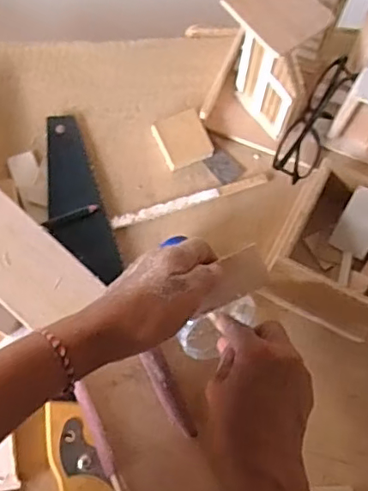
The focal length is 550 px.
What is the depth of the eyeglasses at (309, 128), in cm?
50.9
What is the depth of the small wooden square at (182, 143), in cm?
52.0
